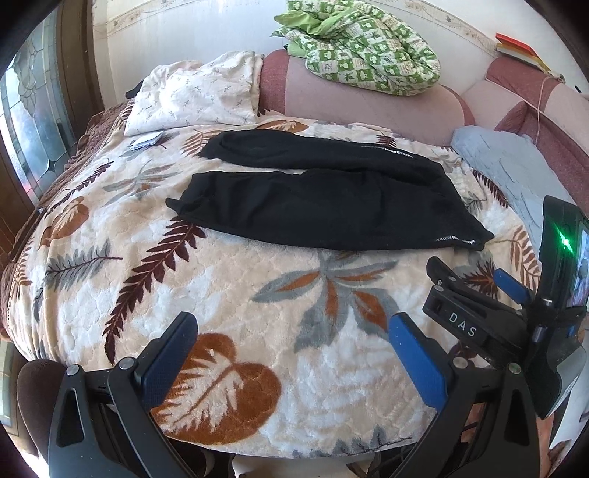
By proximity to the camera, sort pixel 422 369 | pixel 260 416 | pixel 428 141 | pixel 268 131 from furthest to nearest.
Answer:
1. pixel 428 141
2. pixel 268 131
3. pixel 260 416
4. pixel 422 369

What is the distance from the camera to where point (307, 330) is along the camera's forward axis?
8.08 inches

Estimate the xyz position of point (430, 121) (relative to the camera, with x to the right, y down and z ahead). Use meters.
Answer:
(0.446, -0.409, 0.549)

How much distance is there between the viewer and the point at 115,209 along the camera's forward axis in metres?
0.26

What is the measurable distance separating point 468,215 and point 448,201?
5.4 cm

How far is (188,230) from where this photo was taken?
271mm

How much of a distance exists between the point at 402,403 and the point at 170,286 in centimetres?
26.8

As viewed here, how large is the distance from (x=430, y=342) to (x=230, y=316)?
17.9 centimetres

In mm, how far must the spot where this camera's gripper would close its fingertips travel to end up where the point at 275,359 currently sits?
88

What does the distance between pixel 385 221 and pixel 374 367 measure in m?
0.20

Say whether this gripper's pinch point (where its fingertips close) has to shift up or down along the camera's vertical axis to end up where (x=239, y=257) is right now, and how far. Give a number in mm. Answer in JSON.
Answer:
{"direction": "up", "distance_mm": 23}

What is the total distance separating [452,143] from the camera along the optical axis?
563 mm

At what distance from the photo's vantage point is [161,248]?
9.68 inches

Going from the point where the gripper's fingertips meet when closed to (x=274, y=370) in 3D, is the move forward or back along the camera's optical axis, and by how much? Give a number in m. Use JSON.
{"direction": "forward", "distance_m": 0.049}

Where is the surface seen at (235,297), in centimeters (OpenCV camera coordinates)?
(-5.9, 5.1, 22.2)

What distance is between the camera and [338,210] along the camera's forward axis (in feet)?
1.01

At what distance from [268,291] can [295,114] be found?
0.57m

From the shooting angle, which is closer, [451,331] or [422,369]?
[422,369]

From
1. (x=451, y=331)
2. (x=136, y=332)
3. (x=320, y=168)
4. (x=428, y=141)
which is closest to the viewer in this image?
(x=451, y=331)

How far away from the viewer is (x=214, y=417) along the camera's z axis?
150 mm

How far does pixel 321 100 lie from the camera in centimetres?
55.7

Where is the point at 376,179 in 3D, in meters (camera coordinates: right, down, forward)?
(0.142, -0.116, 0.358)

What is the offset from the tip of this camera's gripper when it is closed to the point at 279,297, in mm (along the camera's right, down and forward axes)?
(-14, 16, 95)

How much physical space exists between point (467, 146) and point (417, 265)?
55.7 cm

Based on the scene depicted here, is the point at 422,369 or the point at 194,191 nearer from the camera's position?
the point at 422,369

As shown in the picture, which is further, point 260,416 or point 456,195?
point 456,195

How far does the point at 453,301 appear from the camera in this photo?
112 millimetres
